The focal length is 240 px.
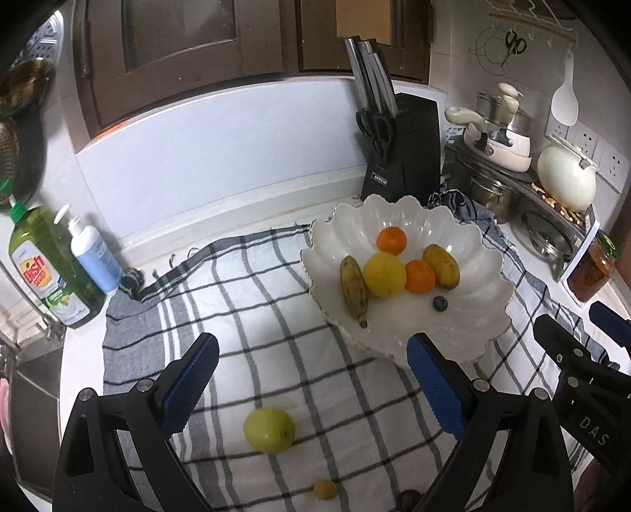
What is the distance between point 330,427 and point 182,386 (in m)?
0.20

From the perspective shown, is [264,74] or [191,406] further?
[264,74]

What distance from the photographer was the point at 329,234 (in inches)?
13.36

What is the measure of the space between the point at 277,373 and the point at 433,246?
0.898 ft

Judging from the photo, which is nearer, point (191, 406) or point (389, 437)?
point (191, 406)

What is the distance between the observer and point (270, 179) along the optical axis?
1.383ft

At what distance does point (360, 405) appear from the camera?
0.23m

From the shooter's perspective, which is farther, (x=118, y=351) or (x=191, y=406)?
(x=118, y=351)

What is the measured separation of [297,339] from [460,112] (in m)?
0.42

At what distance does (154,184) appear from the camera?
0.32 m

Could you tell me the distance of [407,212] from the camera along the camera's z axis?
37.0cm

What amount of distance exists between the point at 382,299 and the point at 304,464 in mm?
222

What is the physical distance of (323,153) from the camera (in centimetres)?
43.0

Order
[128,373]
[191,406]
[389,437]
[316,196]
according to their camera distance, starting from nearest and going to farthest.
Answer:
[191,406] < [389,437] < [128,373] < [316,196]

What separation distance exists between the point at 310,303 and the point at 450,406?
264 millimetres

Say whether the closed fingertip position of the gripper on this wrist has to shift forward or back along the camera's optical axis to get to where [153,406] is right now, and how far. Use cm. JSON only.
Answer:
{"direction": "back", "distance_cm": 7.4}

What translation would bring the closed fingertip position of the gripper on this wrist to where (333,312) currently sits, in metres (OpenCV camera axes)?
(0.022, 0.012, 0.122)

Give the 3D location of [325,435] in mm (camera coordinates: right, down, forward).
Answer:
(13, 170, 204)

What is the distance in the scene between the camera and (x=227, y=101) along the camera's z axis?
29.1cm

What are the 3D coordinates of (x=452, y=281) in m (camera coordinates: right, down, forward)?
(0.192, 0.019, 0.295)

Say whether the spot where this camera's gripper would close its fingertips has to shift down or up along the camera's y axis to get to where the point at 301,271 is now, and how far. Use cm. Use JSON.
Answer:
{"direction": "up", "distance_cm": 2.9}

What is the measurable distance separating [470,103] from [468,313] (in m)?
0.56

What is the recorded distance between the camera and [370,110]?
1.079 feet

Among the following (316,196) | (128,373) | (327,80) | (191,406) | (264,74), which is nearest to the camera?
(191,406)

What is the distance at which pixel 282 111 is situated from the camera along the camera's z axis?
1.112 feet

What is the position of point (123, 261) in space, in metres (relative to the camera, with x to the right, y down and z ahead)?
(-0.360, -0.012, 0.360)

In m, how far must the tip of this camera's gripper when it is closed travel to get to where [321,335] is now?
0.16
